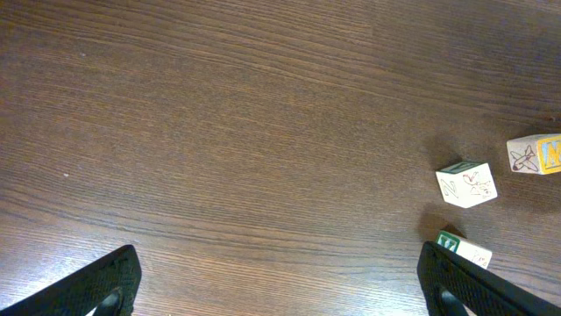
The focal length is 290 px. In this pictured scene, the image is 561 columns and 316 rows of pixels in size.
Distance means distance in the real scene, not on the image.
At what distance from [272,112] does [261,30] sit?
75mm

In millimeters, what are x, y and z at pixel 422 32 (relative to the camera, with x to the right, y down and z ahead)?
(132, -118, 263)

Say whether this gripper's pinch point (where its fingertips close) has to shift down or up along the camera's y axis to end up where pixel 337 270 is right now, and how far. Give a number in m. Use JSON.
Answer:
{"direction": "down", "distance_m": 0.071}

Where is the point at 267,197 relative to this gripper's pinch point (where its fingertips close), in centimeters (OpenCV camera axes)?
(-1.1, 0.1, 16.8)

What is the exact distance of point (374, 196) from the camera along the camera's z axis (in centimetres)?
26.6

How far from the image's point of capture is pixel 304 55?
0.260 metres

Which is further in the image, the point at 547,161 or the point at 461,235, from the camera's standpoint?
the point at 461,235

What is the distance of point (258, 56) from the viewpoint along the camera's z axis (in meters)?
0.259

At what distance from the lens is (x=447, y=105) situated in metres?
0.266

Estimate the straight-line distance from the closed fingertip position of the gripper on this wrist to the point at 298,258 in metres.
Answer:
0.181

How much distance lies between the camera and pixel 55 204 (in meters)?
0.258

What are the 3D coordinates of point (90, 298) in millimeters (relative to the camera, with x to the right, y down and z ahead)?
(-48, 35, 71)

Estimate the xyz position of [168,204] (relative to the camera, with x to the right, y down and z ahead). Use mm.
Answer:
(-103, 42, 261)

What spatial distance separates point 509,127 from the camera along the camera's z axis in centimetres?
26.8

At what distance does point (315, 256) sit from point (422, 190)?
0.119 meters

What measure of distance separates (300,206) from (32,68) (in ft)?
0.892

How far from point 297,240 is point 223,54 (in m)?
0.183

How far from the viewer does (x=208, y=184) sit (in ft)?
0.857

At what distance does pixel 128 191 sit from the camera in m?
0.259

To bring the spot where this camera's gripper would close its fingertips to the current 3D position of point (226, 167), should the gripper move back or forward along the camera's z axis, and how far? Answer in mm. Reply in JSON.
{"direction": "forward", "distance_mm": 166}

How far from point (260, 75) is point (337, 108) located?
0.077m

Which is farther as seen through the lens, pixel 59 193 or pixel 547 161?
pixel 59 193

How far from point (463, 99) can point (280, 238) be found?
0.215 meters

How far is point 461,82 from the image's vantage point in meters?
0.265
